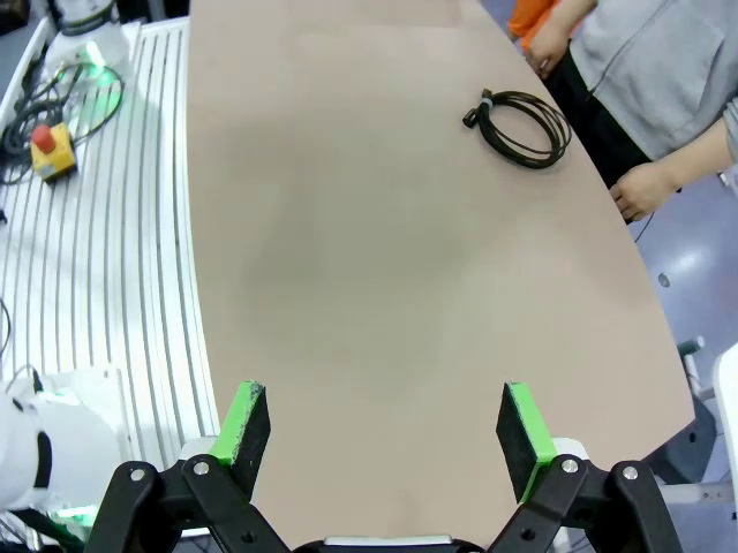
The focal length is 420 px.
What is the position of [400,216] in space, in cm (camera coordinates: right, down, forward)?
(3.5, -8.0, 48.3)

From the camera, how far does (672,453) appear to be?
90.5cm

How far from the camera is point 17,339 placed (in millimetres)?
468

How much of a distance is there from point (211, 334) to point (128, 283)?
25.0cm

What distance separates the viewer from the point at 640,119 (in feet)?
1.967

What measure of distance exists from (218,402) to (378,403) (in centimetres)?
15.5

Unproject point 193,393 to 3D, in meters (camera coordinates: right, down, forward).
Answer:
(-0.233, 0.143, 0.501)

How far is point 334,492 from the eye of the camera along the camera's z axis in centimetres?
35.5

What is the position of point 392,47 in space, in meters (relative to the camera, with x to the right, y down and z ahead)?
(0.036, -0.392, 0.614)

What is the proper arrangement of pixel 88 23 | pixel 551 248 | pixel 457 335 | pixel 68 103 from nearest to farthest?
1. pixel 457 335
2. pixel 551 248
3. pixel 88 23
4. pixel 68 103

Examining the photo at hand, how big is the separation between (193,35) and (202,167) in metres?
0.306

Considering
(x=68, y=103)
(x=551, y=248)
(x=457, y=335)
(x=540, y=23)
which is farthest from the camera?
(x=540, y=23)

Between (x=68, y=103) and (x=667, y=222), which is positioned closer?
(x=68, y=103)

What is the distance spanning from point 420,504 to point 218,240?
0.344 metres

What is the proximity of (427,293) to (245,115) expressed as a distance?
0.331 meters

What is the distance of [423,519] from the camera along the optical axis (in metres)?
0.359

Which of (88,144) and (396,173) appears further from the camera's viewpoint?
(88,144)

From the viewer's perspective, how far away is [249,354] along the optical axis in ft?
1.287

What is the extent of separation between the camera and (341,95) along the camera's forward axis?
0.548m

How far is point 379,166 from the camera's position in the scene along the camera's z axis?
50.8 centimetres

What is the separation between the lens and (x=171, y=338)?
20.63 inches

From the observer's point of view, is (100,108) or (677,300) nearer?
(100,108)

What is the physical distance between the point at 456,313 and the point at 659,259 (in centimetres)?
189.7
